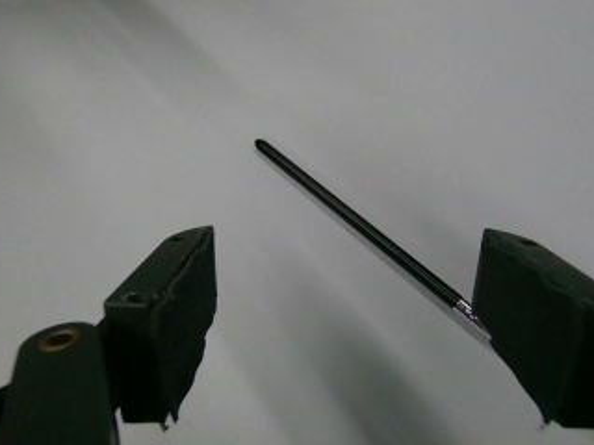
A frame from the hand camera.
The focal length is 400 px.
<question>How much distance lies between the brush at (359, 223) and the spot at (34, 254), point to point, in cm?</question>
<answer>14.7 centimeters</answer>
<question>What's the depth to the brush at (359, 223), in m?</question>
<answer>0.169 meters</answer>
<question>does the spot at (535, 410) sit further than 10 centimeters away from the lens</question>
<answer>Yep</answer>
